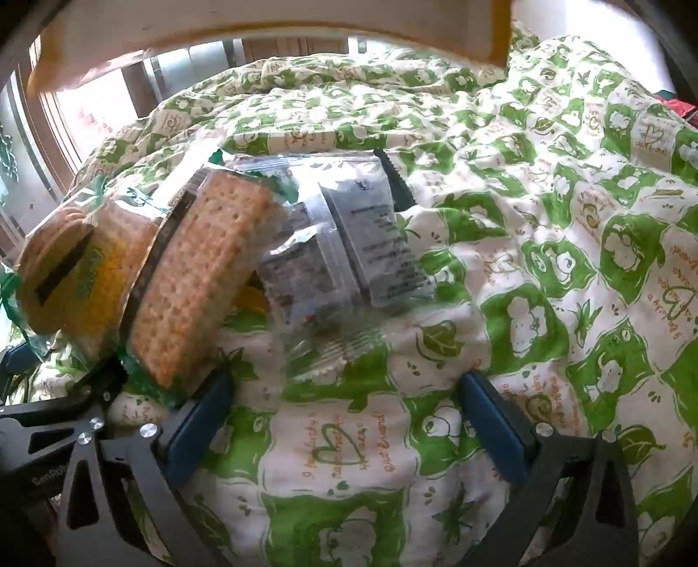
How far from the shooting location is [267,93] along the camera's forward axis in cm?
29.6

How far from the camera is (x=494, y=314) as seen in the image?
10.6 cm

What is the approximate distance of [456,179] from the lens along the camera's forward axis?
0.16 m

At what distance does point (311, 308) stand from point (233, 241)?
0.120ft

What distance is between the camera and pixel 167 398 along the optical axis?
8.5cm

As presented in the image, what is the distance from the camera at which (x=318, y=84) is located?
0.28m

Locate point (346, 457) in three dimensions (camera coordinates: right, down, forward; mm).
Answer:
(0, 52, 74)

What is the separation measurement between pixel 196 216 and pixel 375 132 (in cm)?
17.0

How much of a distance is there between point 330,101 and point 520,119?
0.665 ft

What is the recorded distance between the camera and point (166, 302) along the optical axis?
8.5 cm

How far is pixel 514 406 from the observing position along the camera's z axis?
0.234ft

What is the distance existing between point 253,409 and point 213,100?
15.36 inches

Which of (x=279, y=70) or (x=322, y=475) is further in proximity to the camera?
(x=279, y=70)

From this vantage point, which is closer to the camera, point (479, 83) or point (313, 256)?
point (313, 256)

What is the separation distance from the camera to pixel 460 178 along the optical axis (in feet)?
0.52

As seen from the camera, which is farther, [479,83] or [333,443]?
[479,83]

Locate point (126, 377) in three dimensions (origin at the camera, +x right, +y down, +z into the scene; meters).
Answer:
(-0.100, 0.038, 0.086)

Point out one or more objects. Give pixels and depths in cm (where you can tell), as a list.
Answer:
- round biscuit pack [57, 271]
- grey clear-wrapped packet [349, 244]
- quilt [567, 217]: 12.6 cm
